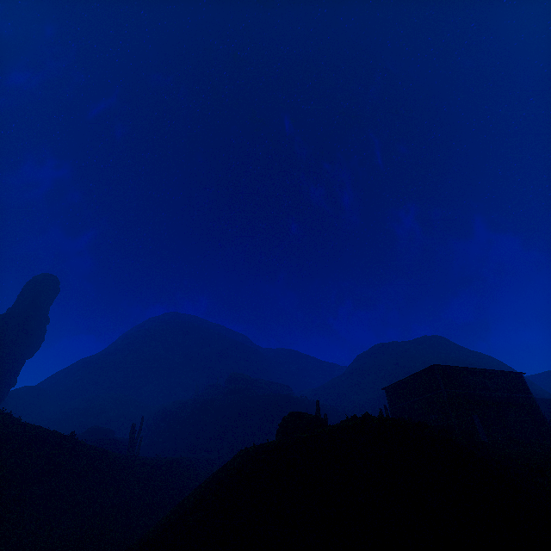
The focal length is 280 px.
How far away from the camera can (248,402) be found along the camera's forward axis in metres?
52.1

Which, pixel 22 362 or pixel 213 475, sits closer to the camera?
pixel 213 475

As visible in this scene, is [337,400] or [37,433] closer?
[37,433]

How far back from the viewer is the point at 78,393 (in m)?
74.2

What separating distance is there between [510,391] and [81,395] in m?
90.6

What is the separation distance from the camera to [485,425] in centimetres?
2258

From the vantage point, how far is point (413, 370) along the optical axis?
2336 inches

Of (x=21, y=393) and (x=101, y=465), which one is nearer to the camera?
(x=101, y=465)

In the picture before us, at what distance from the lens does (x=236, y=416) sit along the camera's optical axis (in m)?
48.8

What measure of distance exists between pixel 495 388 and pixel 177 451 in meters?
44.2

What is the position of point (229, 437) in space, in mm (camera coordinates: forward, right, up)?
(44625, -7461, -26287)

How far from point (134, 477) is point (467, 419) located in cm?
3135

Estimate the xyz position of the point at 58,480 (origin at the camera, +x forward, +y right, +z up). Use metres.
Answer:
(21.91, -17.29, -16.33)

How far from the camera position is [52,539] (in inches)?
709

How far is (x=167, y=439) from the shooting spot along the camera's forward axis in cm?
4806

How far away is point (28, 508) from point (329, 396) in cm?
6080

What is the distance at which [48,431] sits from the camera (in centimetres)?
2627

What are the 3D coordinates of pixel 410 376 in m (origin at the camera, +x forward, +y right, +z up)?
(27.38, 13.39, -10.05)

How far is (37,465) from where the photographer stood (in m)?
21.9

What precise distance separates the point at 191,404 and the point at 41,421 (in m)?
31.1

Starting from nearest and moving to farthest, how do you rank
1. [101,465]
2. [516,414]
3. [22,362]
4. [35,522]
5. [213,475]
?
1. [213,475]
2. [35,522]
3. [516,414]
4. [101,465]
5. [22,362]

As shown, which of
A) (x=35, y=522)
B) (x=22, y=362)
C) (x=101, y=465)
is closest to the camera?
(x=35, y=522)

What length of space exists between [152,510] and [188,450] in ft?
66.6
